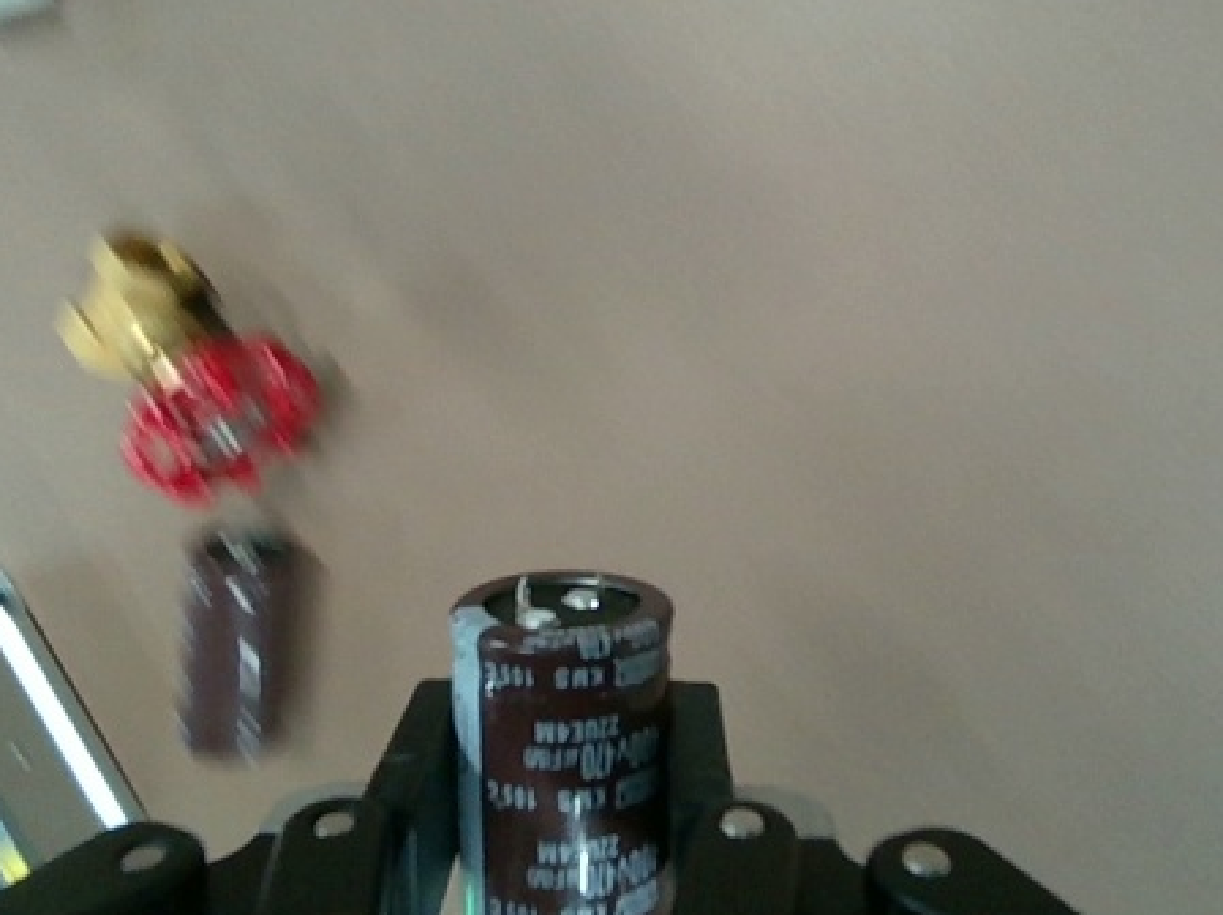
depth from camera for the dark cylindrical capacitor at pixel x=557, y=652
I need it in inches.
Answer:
Looks like 5.3 inches.
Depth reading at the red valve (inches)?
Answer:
Close to 10.5 inches.
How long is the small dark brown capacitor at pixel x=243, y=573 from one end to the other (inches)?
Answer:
About 2.6 inches.
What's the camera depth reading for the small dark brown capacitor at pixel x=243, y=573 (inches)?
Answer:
About 11.7 inches from the camera.
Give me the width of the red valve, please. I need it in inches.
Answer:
Approximately 1.9 inches.
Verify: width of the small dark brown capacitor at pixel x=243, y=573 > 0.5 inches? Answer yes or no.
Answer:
Yes.
